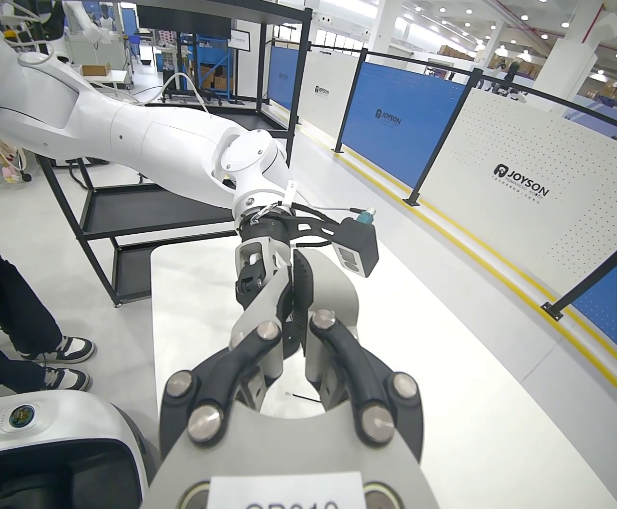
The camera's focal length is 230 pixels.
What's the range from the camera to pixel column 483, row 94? 1.356 m
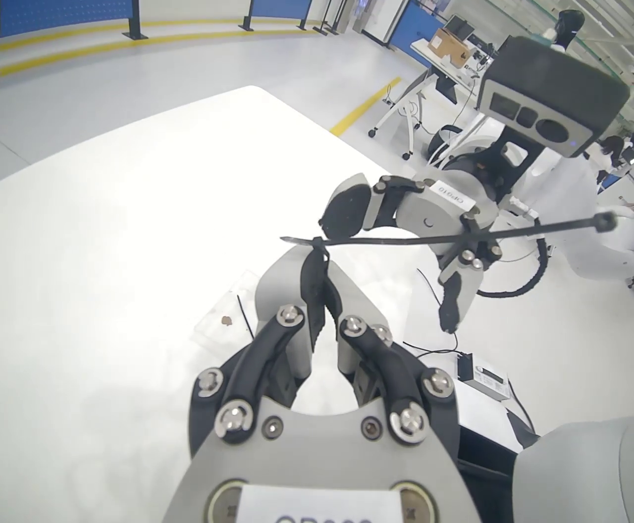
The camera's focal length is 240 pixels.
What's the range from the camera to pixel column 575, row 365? 1.595 m
